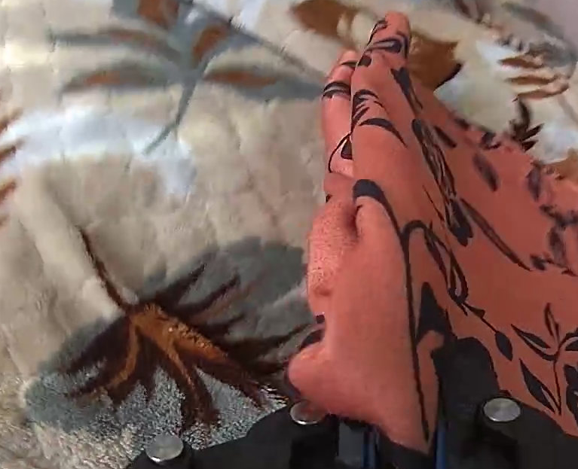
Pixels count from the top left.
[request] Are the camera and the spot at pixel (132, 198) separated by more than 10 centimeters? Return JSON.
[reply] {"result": true}
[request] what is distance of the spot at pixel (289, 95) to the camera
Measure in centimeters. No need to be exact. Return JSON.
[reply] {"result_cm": 27}
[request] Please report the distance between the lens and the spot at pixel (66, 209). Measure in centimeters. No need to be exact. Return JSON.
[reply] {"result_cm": 19}
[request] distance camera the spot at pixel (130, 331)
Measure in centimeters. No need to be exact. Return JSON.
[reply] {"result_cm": 18}
